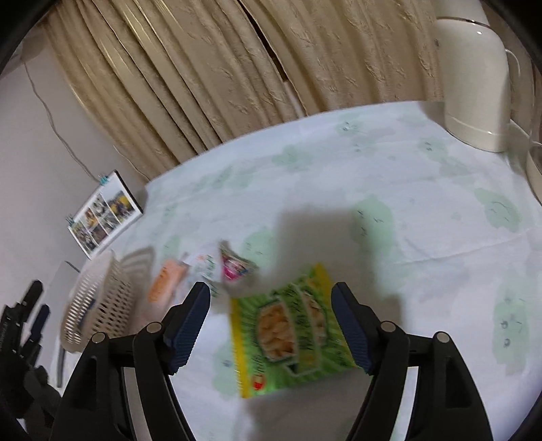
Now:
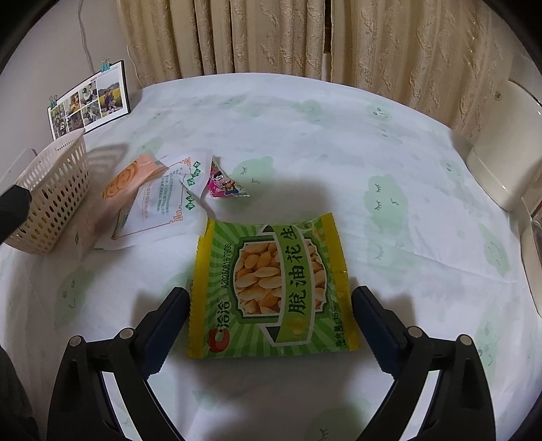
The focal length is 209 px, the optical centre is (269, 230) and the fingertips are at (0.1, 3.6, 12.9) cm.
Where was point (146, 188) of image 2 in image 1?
[179, 287]
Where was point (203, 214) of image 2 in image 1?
[227, 296]
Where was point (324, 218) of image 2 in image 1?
[316, 267]
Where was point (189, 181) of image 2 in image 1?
[209, 274]
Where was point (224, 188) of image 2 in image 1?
[236, 270]
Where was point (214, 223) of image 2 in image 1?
[237, 300]
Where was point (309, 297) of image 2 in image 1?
[313, 336]
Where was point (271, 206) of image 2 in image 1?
[275, 270]
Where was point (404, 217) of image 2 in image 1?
[392, 232]
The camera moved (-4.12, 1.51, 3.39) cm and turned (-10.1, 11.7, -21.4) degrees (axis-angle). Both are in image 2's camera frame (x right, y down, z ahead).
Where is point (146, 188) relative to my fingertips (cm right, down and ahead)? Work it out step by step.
Same point in image 1: (179, 287)
Lens distortion: too large to triangulate
Depth by eye: about 14.2 cm
Right of the camera: about -9.8 cm
Down from the camera: about -3.4 cm
From the fingertips = (right, down, depth) - fingertips = (-9.8, -3.4, 14.2) - (0.1, 3.6, 12.9) = (-9.9, -7.0, 1.3) cm
If I closed now, would that point be between the fingertips? no
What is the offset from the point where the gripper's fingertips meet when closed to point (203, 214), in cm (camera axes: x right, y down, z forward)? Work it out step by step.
Same point in image 1: (227, 296)
Lens distortion: small
With the camera's turn undone = (227, 296) rotated by (10.1, -11.7, 21.4) degrees = (167, 233)
Shift in x = 167 - 203 = -36 px
Pixels from centre = 167 - 269 = -102 px
Depth = (focal length * move right - pixels from centre * move ahead) / shift = (209 * (-4.12) - (-102) * 3.39) / (-36) = (-861.08 - (-345.78)) / (-36) = -515.3 / (-36) = 14.3 cm
Right of the camera: about -4.7 cm
Down from the camera: about -1.2 cm
From the fingertips = (right, down, depth) - fingertips = (-4.7, -1.2, 14.3) - (0.1, 3.6, 12.9) = (-4.8, -4.8, 1.4) cm
If I closed now, would that point be between the fingertips? no
